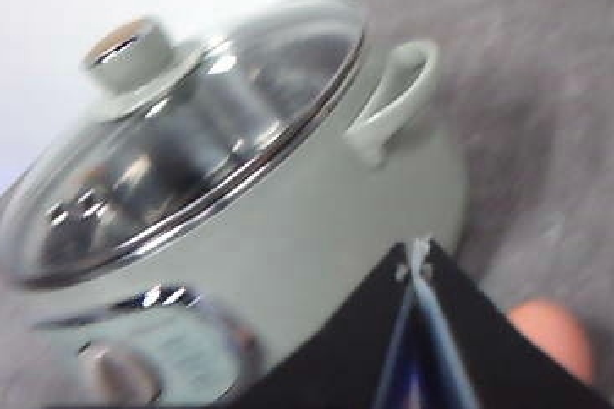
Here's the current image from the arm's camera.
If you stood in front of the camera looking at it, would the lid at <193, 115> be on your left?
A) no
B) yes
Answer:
A
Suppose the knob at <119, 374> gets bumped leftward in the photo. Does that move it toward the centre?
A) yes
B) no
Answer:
B
